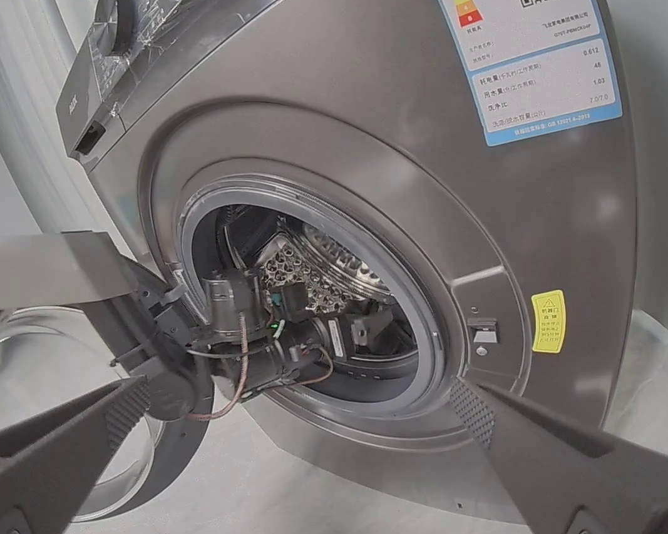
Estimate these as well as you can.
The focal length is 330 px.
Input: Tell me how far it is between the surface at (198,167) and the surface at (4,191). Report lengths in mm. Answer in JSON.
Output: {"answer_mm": 4058}
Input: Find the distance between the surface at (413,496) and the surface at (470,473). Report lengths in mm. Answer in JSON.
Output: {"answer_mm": 202}
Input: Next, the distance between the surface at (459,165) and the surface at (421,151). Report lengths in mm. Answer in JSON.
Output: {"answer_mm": 22}
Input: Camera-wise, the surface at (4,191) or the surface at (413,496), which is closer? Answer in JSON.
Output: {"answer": "surface at (413,496)"}
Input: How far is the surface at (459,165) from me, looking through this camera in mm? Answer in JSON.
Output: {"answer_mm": 163}
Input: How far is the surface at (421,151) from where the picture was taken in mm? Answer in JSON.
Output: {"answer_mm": 169}
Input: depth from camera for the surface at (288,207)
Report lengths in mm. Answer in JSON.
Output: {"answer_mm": 243}
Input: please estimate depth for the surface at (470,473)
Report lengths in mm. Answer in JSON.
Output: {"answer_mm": 366}
